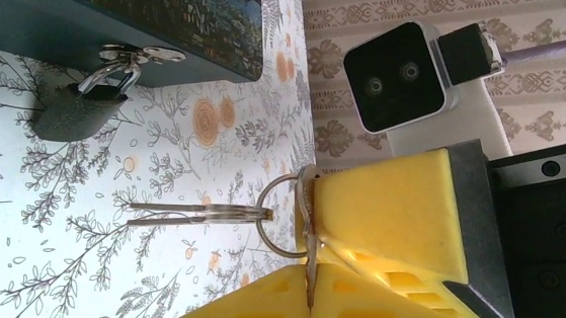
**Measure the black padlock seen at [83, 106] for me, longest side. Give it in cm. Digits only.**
4.9

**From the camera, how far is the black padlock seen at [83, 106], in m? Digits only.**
0.169

